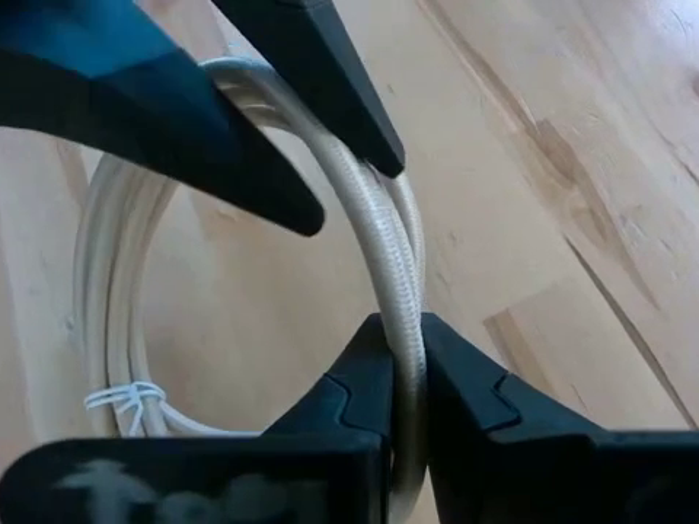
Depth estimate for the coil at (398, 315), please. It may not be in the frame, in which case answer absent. Around 8.7 centimeters.
